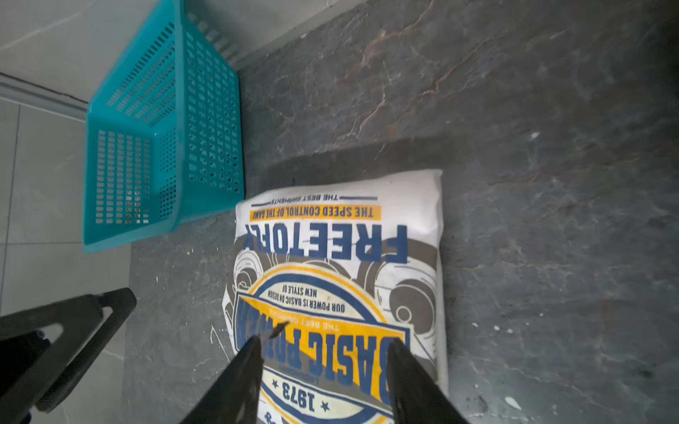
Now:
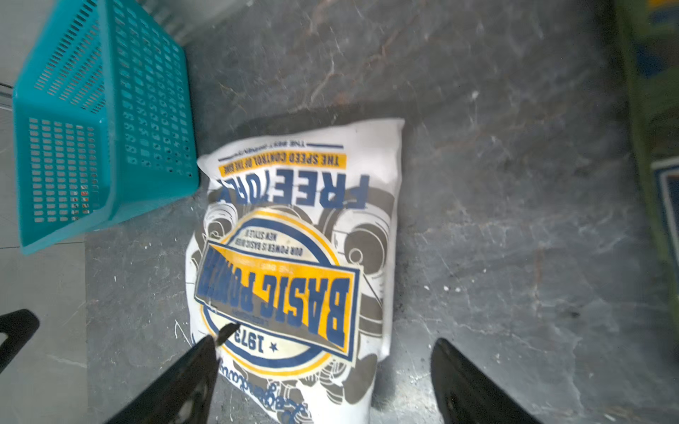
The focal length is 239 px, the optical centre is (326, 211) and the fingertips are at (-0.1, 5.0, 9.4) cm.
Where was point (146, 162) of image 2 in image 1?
[203, 178]
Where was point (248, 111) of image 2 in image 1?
[295, 135]
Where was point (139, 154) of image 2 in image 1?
[198, 171]
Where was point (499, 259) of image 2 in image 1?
[559, 304]
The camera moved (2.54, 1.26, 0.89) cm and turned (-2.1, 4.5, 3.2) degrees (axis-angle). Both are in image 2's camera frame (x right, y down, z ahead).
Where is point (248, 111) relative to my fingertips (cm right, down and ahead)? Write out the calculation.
Match in image 1: (295, 135)
Lens distortion: small
Corrected for the turn = (295, 135) rotated by (2.1, -4.5, -3.2) degrees = (271, 127)
Disparity in x = 271 - 248 = 23 px
Pixels from centre = 271 - 326 = -55 px
Depth = (focal length × move right - pixels from centre × move ahead) / disparity = (239 × 2.54 - (-55) × 0.89) / 23 = (607.06 - (-48.95)) / 23 = 656.01 / 23 = 28.5 cm
Right of the camera ≈ -9.4 cm
Down from the camera ≈ -11.2 cm
From the fingertips = (right, down, depth) - fingertips = (-9.4, -11.2, 28.5) - (-0.1, 5.0, 9.4) = (-9.3, -16.2, 19.1) cm
Between the fingers? no
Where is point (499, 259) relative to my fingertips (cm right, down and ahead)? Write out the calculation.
Match in image 1: (559, 304)
Lens distortion: small
Corrected for the turn = (559, 304) rotated by (2.1, -4.5, -3.2) degrees = (527, 277)
Disparity in x = 527 - 499 = 28 px
Pixels from centre = 527 - 326 = 201 px
Depth = (focal length × move right - pixels from centre × move ahead) / disparity = (239 × 2.54 - 201 × 0.89) / 28 = (607.06 - 178.89) / 28 = 428.17 / 28 = 15.3 cm
Right of the camera ≈ 11.2 cm
Down from the camera ≈ 2.9 cm
From the fingertips = (right, down, depth) - fingertips = (11.2, 2.9, 15.3) - (-0.1, 5.0, 9.4) = (11.3, -2.1, 5.9) cm
Between the fingers? no
